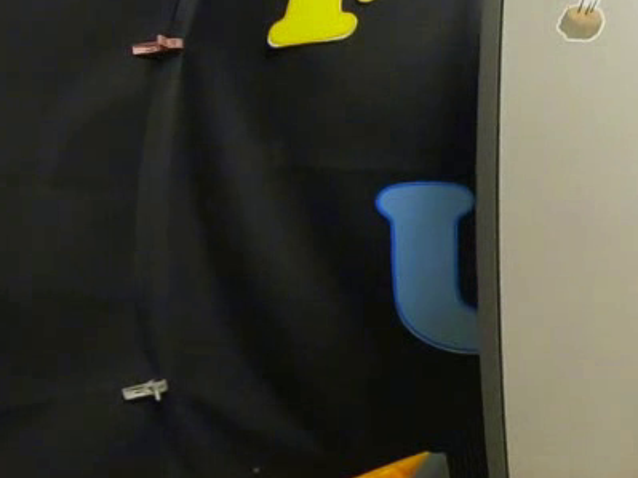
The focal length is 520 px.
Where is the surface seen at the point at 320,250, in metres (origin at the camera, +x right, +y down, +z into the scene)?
(0.002, 0.021, 0.891)

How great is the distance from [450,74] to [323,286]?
1.492 ft

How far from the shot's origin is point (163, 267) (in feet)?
3.216

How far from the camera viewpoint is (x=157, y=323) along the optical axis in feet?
3.214

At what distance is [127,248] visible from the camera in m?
0.931

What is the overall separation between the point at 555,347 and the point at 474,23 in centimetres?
62.9

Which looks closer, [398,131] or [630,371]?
[630,371]

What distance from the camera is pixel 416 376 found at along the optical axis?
844 millimetres

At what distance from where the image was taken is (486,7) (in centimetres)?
37.3

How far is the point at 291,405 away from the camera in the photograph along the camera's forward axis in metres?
0.963

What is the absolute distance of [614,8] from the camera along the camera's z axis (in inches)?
12.64

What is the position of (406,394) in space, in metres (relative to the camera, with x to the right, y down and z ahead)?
(0.136, 0.306, 0.858)

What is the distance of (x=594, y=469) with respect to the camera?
14.41 inches

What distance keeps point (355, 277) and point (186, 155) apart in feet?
1.378

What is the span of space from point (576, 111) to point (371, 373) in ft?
2.195

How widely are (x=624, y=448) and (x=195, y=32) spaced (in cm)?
104.3

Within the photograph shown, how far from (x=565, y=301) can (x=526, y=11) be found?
0.274m

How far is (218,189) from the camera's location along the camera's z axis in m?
0.949

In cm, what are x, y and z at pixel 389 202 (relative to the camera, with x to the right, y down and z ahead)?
(11.4, -6.7, 82.8)
